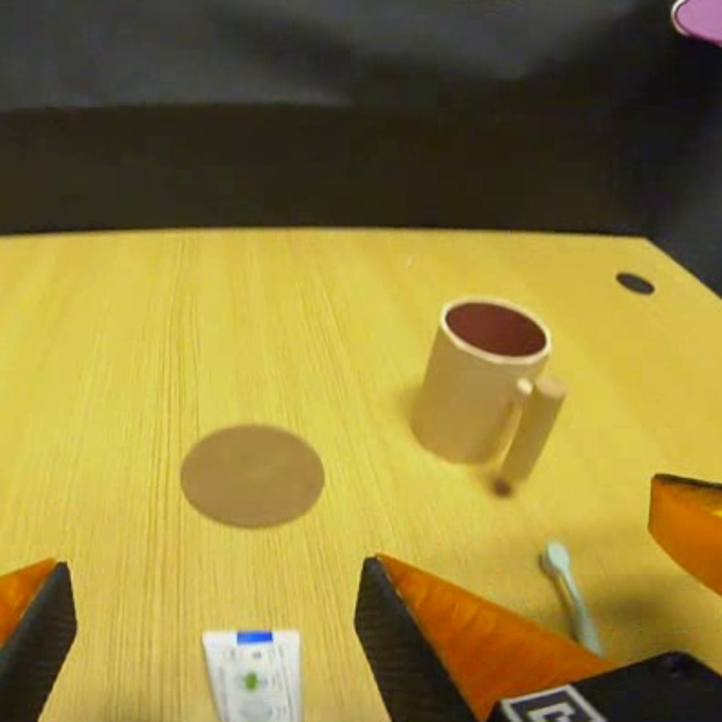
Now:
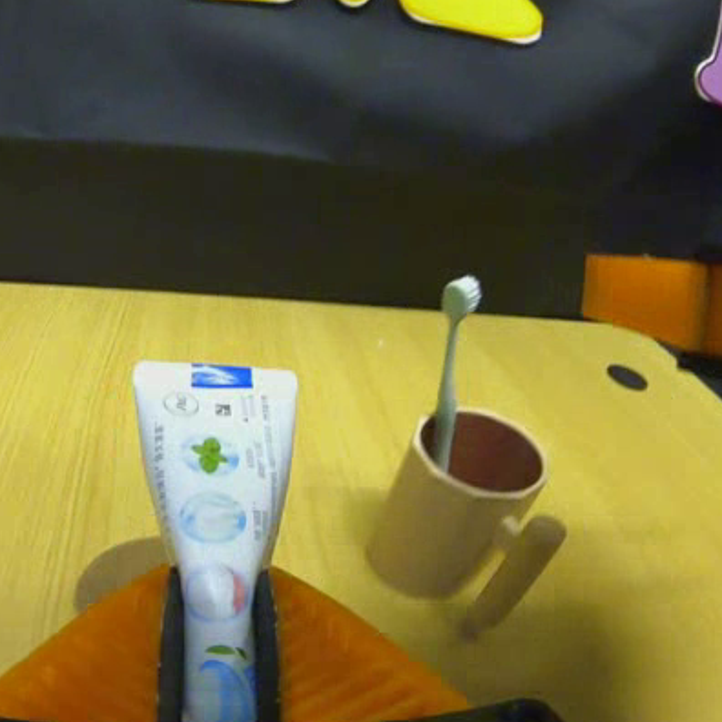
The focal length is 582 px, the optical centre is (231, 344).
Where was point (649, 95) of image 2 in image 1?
[631, 33]
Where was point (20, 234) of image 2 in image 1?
[82, 191]
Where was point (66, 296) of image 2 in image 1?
[130, 242]
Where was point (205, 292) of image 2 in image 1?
[251, 230]
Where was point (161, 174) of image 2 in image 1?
[204, 129]
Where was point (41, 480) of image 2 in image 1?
[143, 391]
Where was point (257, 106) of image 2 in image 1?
[283, 65]
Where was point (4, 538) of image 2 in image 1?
[121, 438]
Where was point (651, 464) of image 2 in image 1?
[654, 359]
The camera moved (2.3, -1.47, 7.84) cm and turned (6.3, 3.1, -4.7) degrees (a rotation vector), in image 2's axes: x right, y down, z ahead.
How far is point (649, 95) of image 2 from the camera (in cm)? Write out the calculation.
In image 1: (631, 33)
Lens distortion: too large to triangulate
Depth ≈ 45.6 cm
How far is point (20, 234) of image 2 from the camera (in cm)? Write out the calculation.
In image 1: (82, 191)
Lens distortion: too large to triangulate
Depth ≈ 52.8 cm
